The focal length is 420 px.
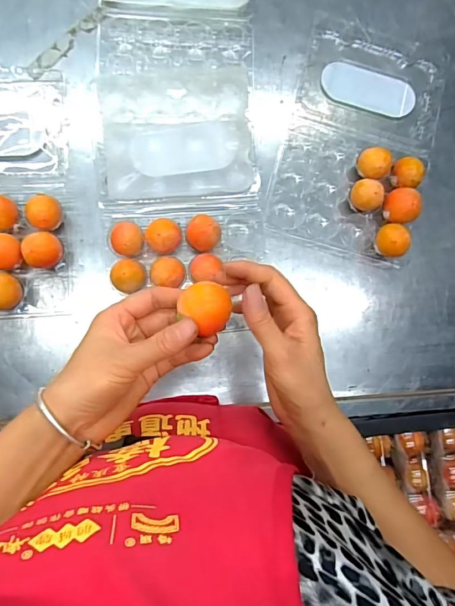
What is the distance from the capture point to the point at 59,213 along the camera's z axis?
50.8 cm

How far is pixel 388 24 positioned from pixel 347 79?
0.11 m

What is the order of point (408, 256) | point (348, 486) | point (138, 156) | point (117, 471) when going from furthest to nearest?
1. point (408, 256)
2. point (138, 156)
3. point (348, 486)
4. point (117, 471)

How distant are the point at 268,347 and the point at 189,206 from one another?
0.26m

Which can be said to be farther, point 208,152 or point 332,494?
point 208,152

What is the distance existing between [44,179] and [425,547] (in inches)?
21.67

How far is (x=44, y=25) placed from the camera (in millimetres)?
557

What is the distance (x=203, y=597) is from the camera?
197mm

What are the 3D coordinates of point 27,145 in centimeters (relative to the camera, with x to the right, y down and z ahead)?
(-25.4, -19.9, 53.8)

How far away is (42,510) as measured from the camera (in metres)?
0.25

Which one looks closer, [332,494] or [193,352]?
[332,494]

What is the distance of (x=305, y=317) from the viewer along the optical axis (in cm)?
35.8

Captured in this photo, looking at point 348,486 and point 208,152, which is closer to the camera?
point 348,486

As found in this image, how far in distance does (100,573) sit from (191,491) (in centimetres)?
7.5

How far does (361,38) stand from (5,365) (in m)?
0.65

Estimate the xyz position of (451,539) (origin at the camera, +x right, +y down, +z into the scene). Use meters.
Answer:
(0.287, 0.302, 0.540)

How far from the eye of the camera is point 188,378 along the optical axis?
53.6 centimetres

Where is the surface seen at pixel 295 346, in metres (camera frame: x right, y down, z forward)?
(0.056, 0.036, 0.348)

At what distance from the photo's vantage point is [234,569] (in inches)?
8.34

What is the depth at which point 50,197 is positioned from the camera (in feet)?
1.65

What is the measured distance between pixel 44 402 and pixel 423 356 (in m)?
0.47

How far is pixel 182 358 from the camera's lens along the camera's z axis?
0.35m

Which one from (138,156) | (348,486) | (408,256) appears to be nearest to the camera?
(348,486)
